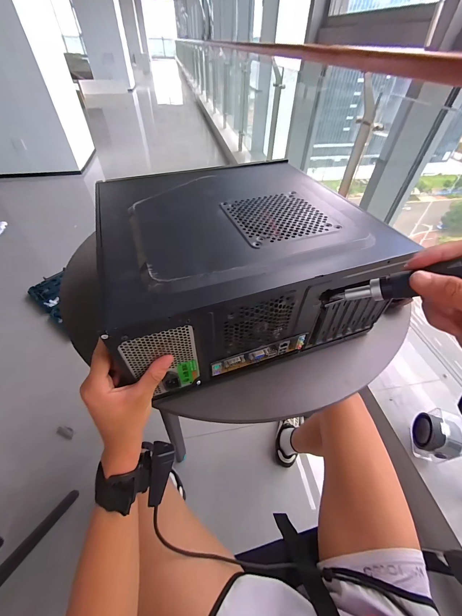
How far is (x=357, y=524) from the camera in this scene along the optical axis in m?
0.427

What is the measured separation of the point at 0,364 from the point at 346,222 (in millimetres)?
1871

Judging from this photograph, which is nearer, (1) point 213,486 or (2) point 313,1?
(1) point 213,486

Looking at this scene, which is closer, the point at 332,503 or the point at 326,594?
the point at 326,594

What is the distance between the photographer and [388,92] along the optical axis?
0.925 metres

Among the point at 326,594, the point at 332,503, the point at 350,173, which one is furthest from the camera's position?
the point at 350,173

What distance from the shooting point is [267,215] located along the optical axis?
370 millimetres

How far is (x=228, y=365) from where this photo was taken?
13.99 inches

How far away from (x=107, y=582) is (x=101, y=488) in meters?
0.104

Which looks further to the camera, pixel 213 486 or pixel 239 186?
pixel 213 486

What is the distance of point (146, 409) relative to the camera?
0.306 metres

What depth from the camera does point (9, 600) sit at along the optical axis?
2.429 ft

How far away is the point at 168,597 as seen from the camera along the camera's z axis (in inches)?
14.40

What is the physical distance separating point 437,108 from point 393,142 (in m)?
0.166

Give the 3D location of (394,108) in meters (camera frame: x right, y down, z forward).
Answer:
(0.664, -0.810, 1.001)

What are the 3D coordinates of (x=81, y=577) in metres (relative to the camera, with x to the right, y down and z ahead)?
(-0.163, 0.293, 0.268)

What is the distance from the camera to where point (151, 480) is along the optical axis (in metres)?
0.316

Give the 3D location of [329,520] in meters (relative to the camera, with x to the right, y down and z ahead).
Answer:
(0.185, 0.400, 0.463)

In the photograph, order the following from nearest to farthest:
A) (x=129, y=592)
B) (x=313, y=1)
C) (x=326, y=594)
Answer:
(x=129, y=592), (x=326, y=594), (x=313, y=1)

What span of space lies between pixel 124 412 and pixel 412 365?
3.409 ft

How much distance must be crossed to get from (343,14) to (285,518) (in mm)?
2474

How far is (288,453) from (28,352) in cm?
167.7

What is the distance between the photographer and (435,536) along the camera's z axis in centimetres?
72.3
